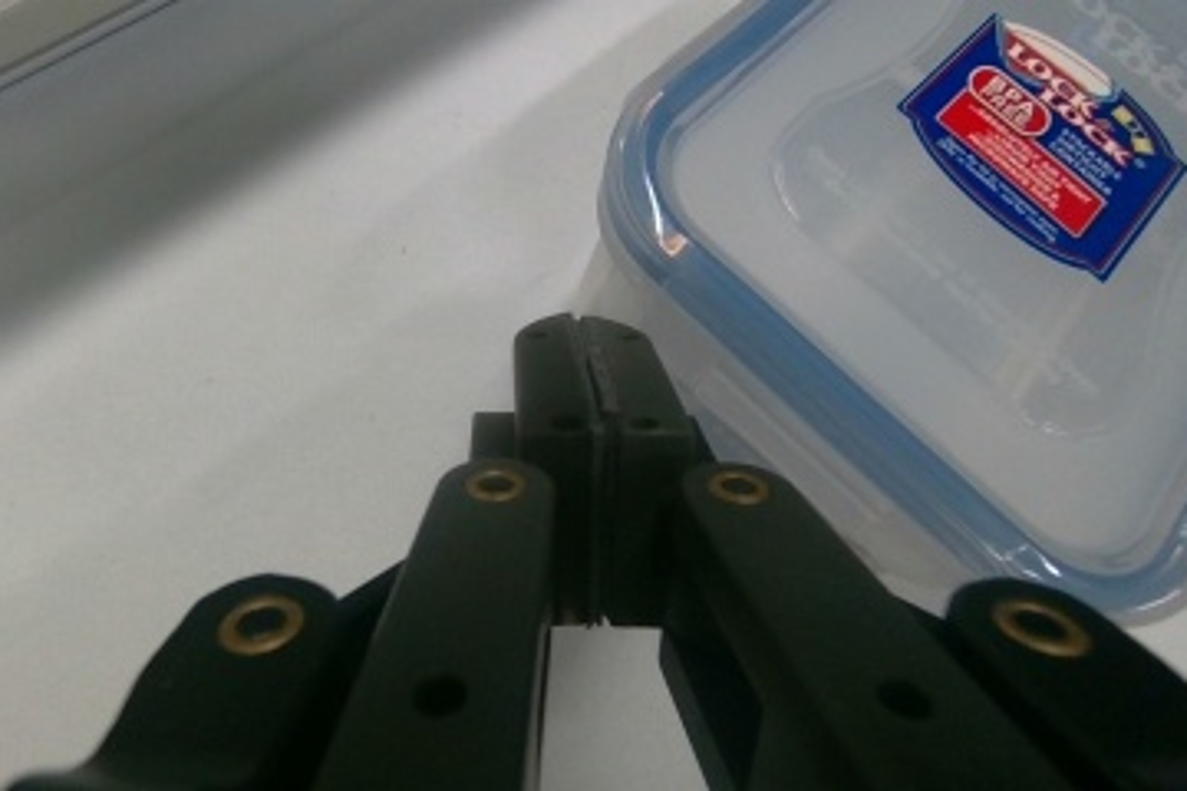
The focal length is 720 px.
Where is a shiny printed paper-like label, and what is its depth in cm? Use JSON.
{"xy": [1043, 140], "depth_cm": 10.2}
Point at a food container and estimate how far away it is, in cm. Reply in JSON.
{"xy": [967, 281], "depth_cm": 9.2}
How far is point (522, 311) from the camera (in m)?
0.14
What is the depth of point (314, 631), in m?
0.06
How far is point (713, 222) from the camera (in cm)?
9.0
